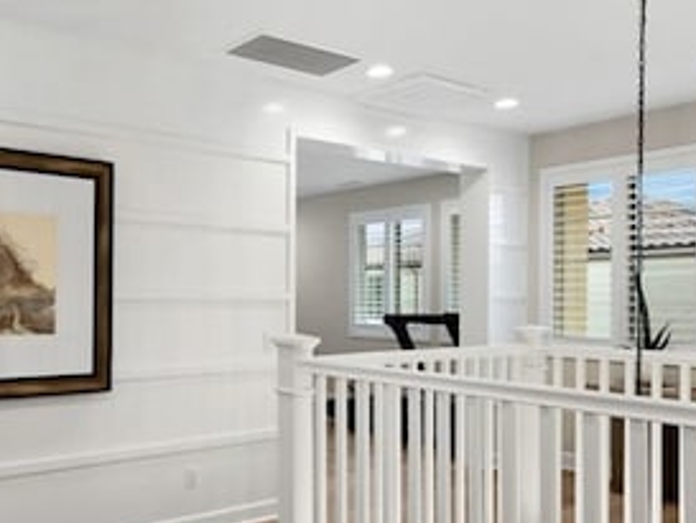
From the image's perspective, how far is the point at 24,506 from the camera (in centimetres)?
302

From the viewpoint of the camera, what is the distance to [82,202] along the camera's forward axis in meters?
3.27

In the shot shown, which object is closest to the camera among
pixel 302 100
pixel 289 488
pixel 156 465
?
pixel 289 488

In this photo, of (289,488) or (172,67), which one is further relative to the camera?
(172,67)

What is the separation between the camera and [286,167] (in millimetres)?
4299

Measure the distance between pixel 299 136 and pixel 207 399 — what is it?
65.5 inches

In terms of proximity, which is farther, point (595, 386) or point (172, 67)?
point (595, 386)

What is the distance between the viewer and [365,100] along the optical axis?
15.5 ft

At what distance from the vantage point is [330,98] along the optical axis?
4.60 metres

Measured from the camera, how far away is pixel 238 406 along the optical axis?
156 inches

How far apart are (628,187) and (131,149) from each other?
3.64 m

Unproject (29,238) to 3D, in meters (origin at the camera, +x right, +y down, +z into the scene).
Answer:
(-1.44, -0.11, 3.07)

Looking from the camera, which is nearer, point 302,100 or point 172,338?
point 172,338

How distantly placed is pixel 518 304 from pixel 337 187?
114 inches

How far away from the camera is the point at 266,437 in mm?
4057

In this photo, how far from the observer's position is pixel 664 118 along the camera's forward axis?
5467mm

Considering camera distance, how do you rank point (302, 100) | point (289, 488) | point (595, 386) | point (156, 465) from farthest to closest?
point (595, 386), point (302, 100), point (156, 465), point (289, 488)

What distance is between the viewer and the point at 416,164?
5.30 meters

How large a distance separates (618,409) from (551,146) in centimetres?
430

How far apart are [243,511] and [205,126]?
2.12m

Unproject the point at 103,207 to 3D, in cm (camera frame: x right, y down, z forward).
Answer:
(-118, -26, 334)

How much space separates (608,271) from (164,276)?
342 centimetres

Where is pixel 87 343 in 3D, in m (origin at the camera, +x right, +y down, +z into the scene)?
(-1.25, 0.39, 3.27)
